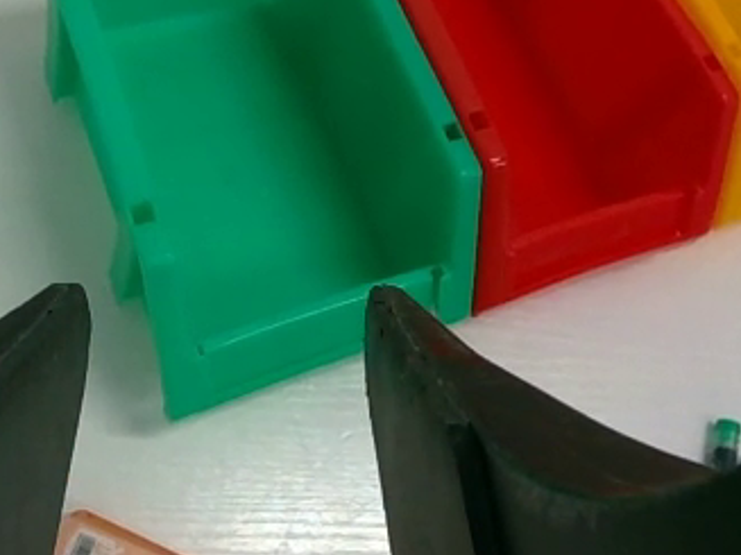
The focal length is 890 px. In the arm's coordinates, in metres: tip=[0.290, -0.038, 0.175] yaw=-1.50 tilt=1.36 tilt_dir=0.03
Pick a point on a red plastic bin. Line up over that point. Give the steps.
Red plastic bin: pixel (592, 96)
Spot straight below the gripper: (134, 480)
Error right in the image ≈ 0.189 m
Error up in the image ≈ 0.168 m
Image right, in the arm's axes = (cos(yaw), sin(yaw)) = (cos(-1.50), sin(-1.50)) = (0.071, -0.997)
Image up, in the arm's axes = (-sin(yaw), cos(yaw)) = (0.997, 0.071)
Move = error right × image right + error up × image up = 0.189 × (0.071, -0.997) + 0.168 × (0.997, 0.071) = (0.181, -0.177) m
Target = tip + move = (0.290, -0.038) + (0.181, -0.177) = (0.471, -0.215) m
Distance to move = √(0.181² + (-0.177)²) = 0.253 m
Lined up already (within 0.02 m)? 0.253 ≥ 0.02, so no
